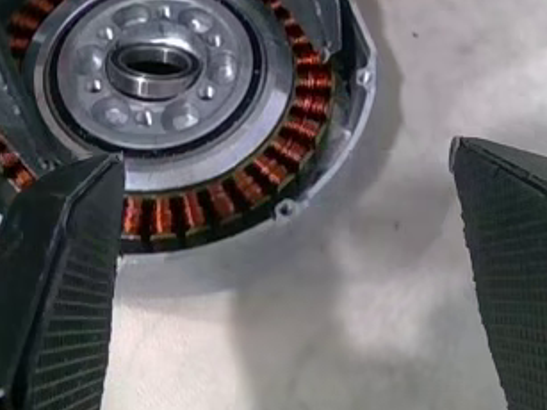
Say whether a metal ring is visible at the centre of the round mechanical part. Yes, there is one.
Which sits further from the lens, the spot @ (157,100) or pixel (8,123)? the spot @ (157,100)
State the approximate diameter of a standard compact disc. A standard compact disc is about 12 centimetres in diameter.
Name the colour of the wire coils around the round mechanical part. Copper orange.
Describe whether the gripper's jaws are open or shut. The gripper's jaws are open, with a wide gap between them.
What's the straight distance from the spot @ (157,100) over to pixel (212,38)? 20 mm
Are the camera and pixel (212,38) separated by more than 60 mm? yes
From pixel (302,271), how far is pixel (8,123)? 74 mm
